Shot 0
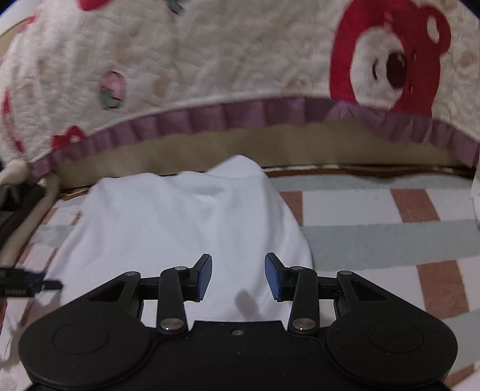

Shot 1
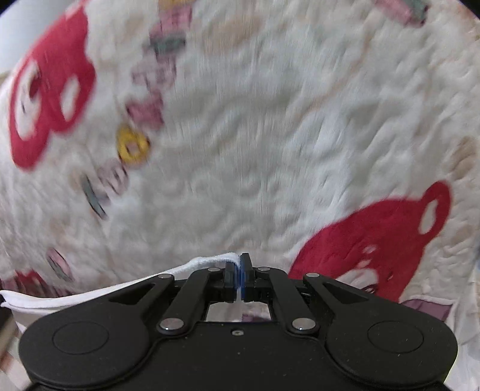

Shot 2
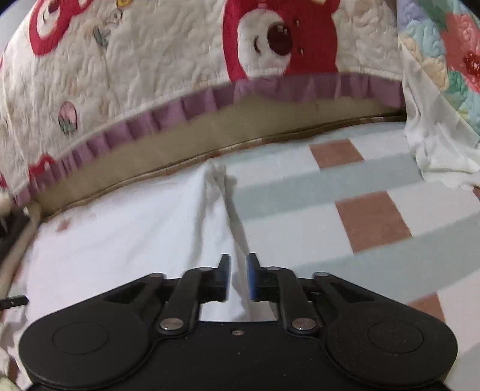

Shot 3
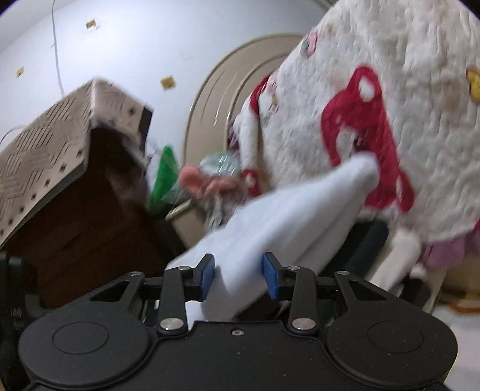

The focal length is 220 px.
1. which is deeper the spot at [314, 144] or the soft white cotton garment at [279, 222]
The spot at [314, 144].
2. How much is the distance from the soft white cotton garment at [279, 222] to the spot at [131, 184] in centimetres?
59.0 centimeters.
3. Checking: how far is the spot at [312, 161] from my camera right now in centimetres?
48.8 centimeters.
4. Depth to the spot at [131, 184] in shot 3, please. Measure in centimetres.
62.1 centimeters.
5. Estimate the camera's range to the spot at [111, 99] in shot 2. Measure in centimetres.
33.1 centimeters.
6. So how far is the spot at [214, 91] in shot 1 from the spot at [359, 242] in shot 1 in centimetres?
20.3 centimeters.
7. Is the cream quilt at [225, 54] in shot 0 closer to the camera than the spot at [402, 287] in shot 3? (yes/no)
No.
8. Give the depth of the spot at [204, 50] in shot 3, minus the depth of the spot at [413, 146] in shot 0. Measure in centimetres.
85.7 centimeters.
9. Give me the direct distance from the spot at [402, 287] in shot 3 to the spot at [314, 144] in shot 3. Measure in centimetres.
35.0 centimeters.
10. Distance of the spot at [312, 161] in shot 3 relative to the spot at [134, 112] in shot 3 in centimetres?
41.9 centimeters.
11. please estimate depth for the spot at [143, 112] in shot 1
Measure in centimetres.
19.5 centimeters.
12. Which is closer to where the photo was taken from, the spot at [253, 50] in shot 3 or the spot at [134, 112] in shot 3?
The spot at [134, 112] in shot 3.
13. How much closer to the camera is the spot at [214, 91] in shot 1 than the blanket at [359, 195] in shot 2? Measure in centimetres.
5.8 centimeters.
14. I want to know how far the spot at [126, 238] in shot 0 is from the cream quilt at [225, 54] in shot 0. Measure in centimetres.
31.1 centimeters.
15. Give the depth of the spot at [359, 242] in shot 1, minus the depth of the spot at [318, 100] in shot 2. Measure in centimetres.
-12.4 centimeters.
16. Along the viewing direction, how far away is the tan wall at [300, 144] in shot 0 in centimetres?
33.4 centimeters.
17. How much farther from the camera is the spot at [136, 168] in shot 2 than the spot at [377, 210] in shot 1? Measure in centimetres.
25.4 centimeters.
